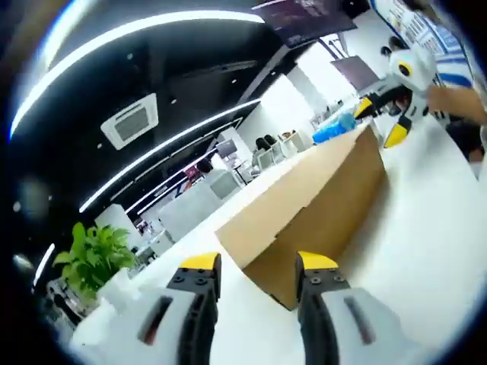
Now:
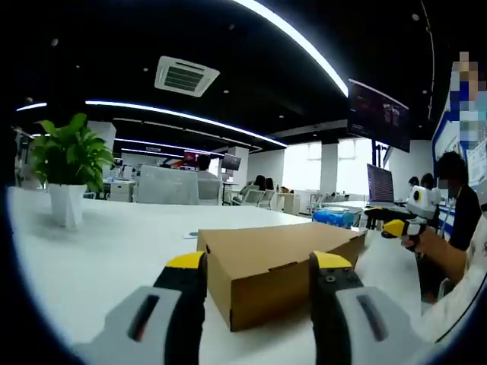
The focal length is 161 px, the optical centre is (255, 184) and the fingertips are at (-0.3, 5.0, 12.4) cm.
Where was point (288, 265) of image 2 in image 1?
[296, 216]
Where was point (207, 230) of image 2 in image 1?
[219, 231]
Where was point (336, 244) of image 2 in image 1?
[345, 154]
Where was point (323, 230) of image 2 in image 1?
[325, 149]
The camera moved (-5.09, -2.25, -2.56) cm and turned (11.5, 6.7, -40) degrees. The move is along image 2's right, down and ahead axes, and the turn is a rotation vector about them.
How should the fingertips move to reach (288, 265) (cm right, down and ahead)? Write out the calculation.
In image 1: (296, 216)
Lens distortion: too large to triangulate
Depth ≈ 15.7 cm
Right of the camera ≈ 3.7 cm
Down from the camera ≈ 8.9 cm
From the fingertips = (right, down, depth) - fingertips = (3.7, 8.9, 15.7) - (-0.3, 5.0, 12.4) = (4.0, 3.9, 3.3) cm
Is that point where the fingertips would close? no
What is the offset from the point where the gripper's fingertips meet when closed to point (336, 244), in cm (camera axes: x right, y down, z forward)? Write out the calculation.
In image 1: (345, 154)
Lens distortion: too large to triangulate
Depth ≈ 22.0 cm
Right of the camera ≈ 13.1 cm
Down from the camera ≈ 9.6 cm
From the fingertips = (right, down, depth) - fingertips = (13.1, 9.6, 22.0) - (-0.3, 5.0, 12.4) = (13.4, 4.6, 9.6) cm
Is that point where the fingertips would close? no
